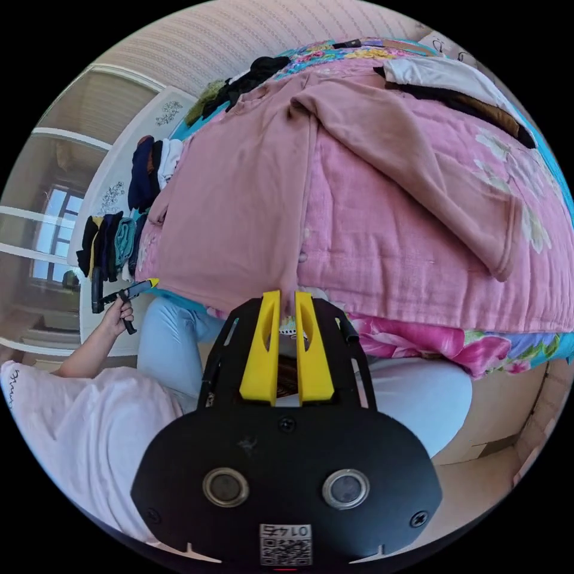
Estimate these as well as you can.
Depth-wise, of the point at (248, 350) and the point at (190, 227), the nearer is the point at (248, 350).
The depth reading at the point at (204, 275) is 25.0 centimeters.
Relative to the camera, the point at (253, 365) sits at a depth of 6.9 centimeters.
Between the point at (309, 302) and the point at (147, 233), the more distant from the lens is the point at (147, 233).
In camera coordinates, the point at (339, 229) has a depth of 15.7 centimeters.
